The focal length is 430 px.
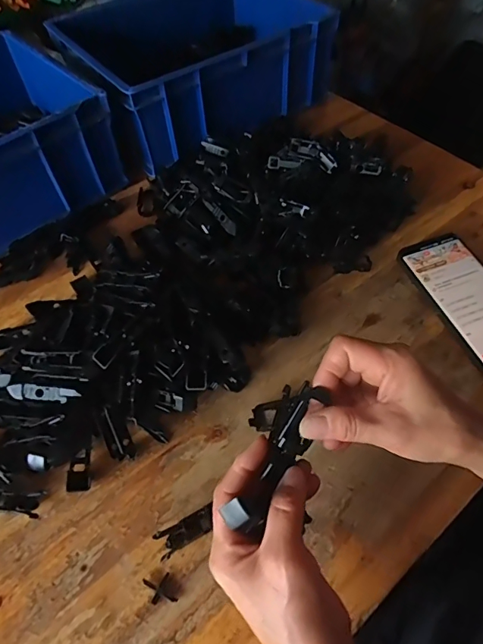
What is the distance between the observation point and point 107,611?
31.9cm

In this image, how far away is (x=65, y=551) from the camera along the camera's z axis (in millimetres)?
344

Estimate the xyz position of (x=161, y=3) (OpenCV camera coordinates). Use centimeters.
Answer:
(-12.0, -48.4, 64.7)

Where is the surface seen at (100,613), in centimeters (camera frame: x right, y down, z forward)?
(-9.9, 20.6, 31.9)

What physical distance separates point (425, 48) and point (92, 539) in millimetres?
1448

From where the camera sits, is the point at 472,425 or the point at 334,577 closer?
the point at 472,425

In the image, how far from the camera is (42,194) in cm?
51.4

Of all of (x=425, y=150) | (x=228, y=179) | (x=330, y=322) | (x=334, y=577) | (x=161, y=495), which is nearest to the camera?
(x=334, y=577)

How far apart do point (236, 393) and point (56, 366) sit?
162 mm

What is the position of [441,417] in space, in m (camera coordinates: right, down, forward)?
(0.122, 0.058, 0.260)

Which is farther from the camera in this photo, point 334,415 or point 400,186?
point 400,186

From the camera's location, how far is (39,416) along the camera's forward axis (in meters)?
0.38

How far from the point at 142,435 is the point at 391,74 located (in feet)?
4.18

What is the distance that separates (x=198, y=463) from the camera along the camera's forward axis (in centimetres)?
37.4

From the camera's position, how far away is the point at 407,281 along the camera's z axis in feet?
1.52

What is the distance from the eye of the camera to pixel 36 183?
50.3cm

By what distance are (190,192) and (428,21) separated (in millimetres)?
1160

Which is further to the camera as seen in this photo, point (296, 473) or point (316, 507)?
point (316, 507)

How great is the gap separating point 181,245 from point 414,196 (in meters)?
0.29

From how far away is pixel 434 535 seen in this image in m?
0.33

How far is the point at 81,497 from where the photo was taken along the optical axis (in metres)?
0.37

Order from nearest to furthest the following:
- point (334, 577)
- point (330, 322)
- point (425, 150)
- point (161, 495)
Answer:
point (334, 577), point (161, 495), point (330, 322), point (425, 150)

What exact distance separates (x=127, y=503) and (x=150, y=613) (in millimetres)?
79
